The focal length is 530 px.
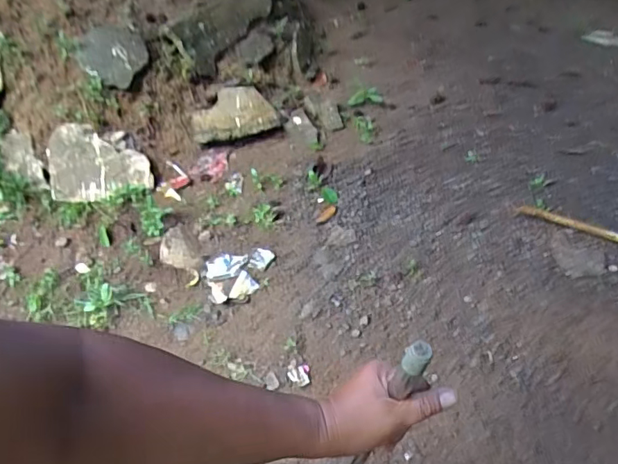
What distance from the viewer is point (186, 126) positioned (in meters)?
1.909

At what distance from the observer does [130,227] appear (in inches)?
66.60

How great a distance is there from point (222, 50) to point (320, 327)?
3.784ft

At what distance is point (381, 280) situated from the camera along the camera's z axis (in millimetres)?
1427

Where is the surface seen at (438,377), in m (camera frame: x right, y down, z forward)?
(0.306, 0.344, 1.211)

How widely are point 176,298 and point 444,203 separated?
0.840m

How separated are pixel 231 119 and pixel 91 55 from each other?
1.677 ft

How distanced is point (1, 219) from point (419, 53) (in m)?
1.704

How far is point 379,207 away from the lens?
162.4 cm

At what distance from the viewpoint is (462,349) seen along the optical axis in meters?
1.259

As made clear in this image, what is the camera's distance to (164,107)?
1906mm

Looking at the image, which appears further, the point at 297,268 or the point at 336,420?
the point at 297,268

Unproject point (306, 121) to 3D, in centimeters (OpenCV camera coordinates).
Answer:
(-0.4, -39.8, 194.1)

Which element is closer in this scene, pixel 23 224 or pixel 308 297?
pixel 308 297

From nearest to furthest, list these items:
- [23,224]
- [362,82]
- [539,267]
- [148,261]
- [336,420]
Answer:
[336,420] < [539,267] < [148,261] < [23,224] < [362,82]

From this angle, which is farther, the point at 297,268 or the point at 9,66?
the point at 9,66

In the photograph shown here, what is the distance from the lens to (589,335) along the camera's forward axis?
1.252 meters

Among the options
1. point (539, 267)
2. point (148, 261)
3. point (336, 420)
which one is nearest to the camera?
point (336, 420)

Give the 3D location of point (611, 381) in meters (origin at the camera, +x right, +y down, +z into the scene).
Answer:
(0.703, 0.347, 1.169)

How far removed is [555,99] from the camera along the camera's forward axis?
1855 millimetres

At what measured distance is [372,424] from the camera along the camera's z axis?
40.5 centimetres

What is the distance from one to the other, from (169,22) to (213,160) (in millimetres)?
521

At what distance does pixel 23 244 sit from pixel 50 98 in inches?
21.58
